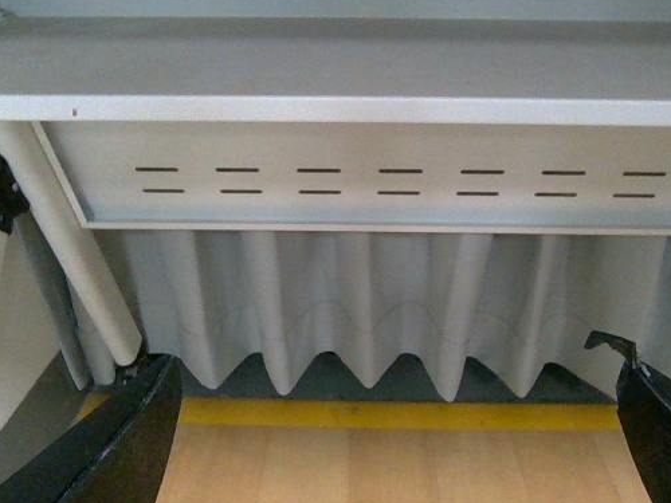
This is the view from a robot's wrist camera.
camera to the spot at <517, 272> distance pls
a: 29.7 inches b: 14.6 inches
a: 29.7 inches

Between the spot at <511, 196> and the spot at <379, 258>, what's closest to the camera?
a: the spot at <379, 258> b: the spot at <511, 196>
b: the spot at <511, 196>

Which is further into the scene, the spot at <215, 415> or the spot at <303, 197>?
a: the spot at <303, 197> b: the spot at <215, 415>
b: the spot at <215, 415>

How far into the scene is the spot at <392, 325>, counting from the camera?
a: 30.8 inches b: 16.1 inches c: 59.1 inches d: 113.2 inches
a: 30.8 inches

How far is the spot at <224, 475> from me, looking through this camera?
a: 28.6 inches b: 14.0 inches
a: 28.6 inches

